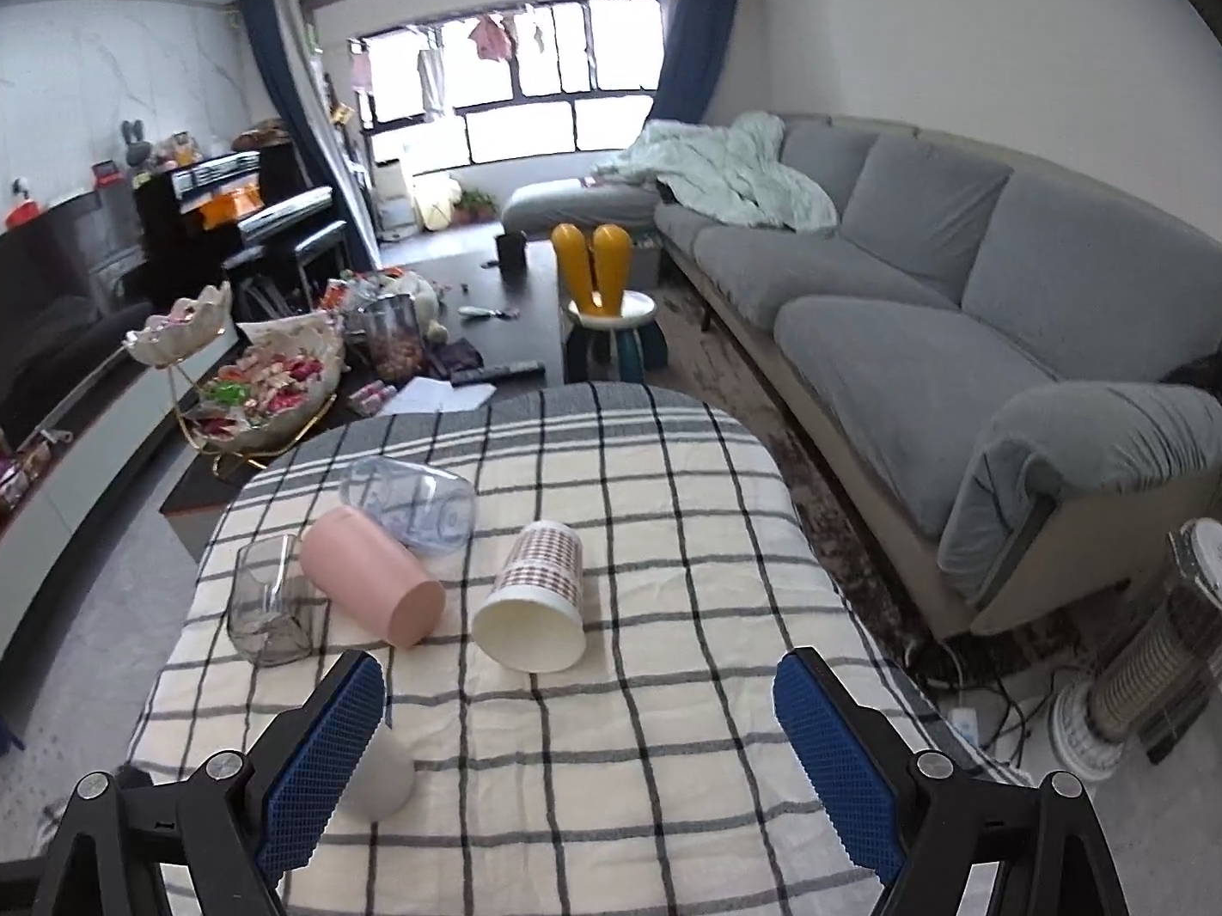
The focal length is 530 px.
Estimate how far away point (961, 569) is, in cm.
56.1
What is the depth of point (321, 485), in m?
0.53
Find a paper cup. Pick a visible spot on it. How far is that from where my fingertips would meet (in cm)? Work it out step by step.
Where the fingertips would meet: pixel (582, 657), depth ≈ 12.9 cm
Paper cup: pixel (529, 626), depth ≈ 32.3 cm
Forward = object depth − fingertip depth = 32.3 − 12.9 = 19.4 cm
Right of the fingertips ≈ -3.1 cm
Down from the fingertips ≈ 3.5 cm
Total distance = √(forward² + right² + down²) = √(19.4² + (-3.1)² + 3.5²) = 20.0 cm
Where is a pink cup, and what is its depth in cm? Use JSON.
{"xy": [353, 561], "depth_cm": 35.4}
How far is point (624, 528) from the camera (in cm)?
44.3
